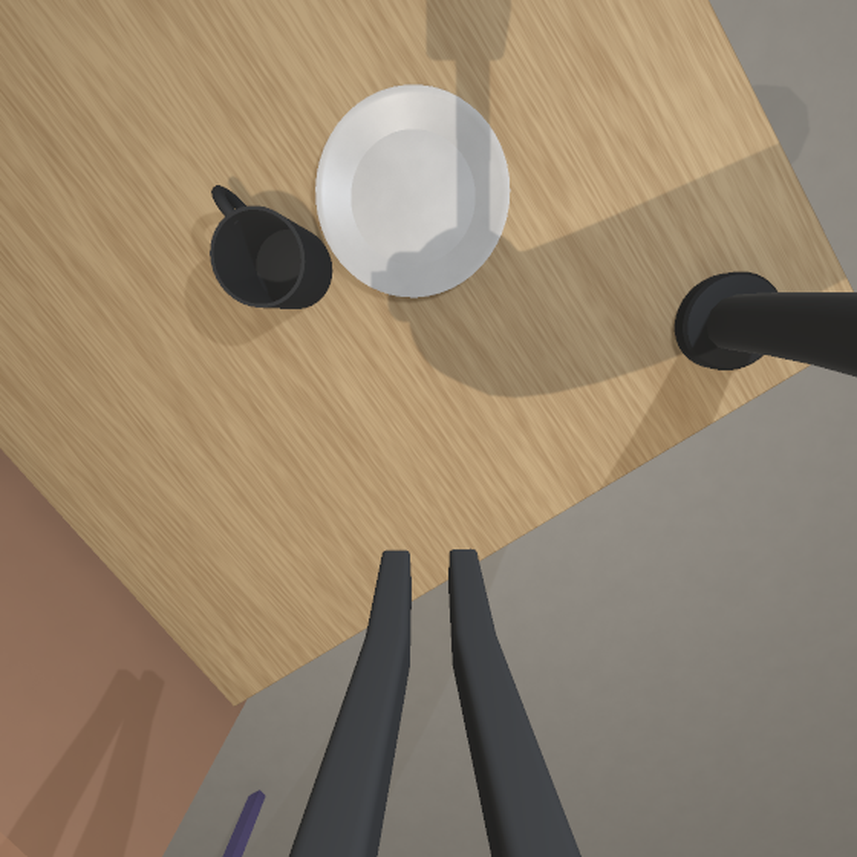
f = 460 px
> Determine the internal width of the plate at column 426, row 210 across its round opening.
about 172 mm
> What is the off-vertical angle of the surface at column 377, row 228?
about 90 degrees
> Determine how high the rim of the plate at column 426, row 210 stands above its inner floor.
about 10 mm
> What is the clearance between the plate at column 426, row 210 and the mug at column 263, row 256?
about 5 mm
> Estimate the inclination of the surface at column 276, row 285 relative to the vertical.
about 90 degrees
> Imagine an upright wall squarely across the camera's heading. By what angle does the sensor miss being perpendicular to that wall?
about 14 degrees
